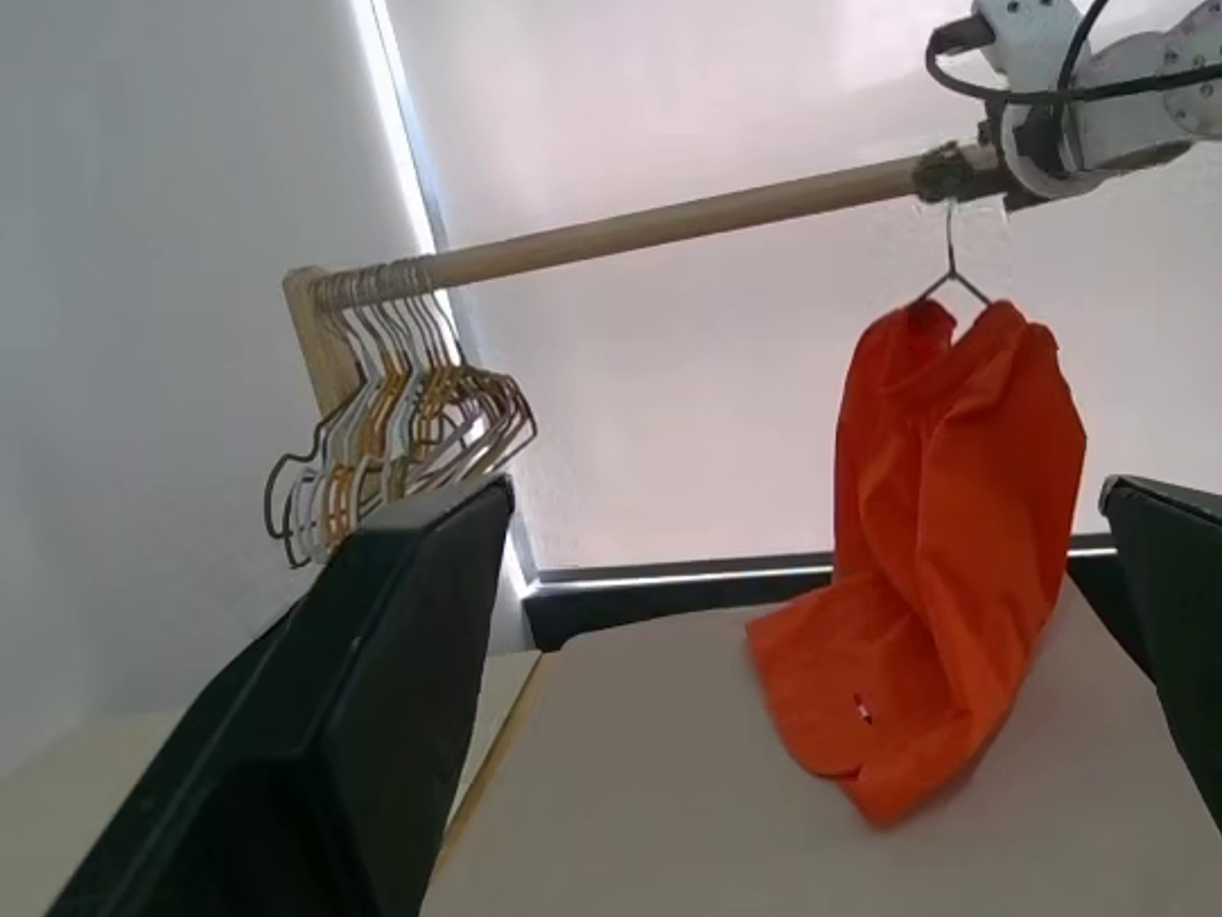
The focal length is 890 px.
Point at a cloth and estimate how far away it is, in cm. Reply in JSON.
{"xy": [891, 671], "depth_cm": 55.1}
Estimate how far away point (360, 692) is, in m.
0.066
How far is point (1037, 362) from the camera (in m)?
0.544
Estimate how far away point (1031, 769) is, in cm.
45.1
